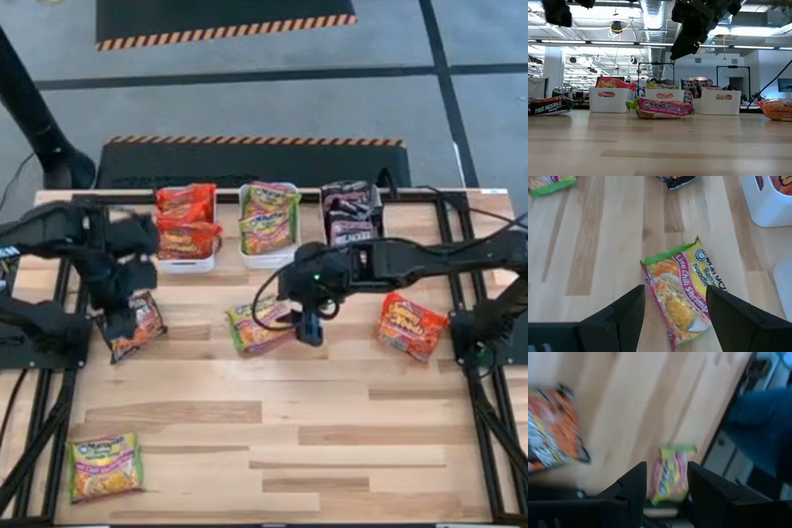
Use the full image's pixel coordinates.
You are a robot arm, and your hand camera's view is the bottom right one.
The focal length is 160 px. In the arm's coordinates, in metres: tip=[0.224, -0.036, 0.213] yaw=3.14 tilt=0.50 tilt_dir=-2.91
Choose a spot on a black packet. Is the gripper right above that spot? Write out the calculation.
Black packet: at (536, 435)
Where the gripper would land: (603, 427)
Gap right in the image ≈ -0.100 m
Gap up in the image ≈ 0.003 m
Image right, in the arm's axes = (cos(yaw), sin(yaw)) = (cos(3.14), sin(3.14)) = (-1.000, 0.002)
Image up, in the arm's axes = (-sin(yaw), cos(yaw)) = (-0.002, -1.000)
Move = gap right · image right + gap up · image up = -0.100 · (-1.000, 0.002) + 0.003 · (-0.002, -1.000) = (0.100, -0.003) m
Goal = tip + move = (0.224, -0.036) + (0.100, -0.003) = (0.324, -0.039) m
Length of the move = √(0.100² + (-0.003)²) = 0.100 m
Lined up (within 0.02 m)? 0.100 ≥ 0.02, so no
